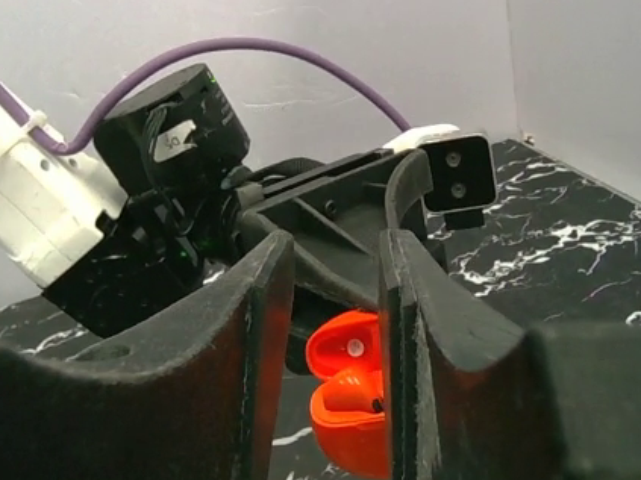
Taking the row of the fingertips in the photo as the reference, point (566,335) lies below it.
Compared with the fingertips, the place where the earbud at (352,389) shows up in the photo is lower.
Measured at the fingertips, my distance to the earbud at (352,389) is 5.9cm.
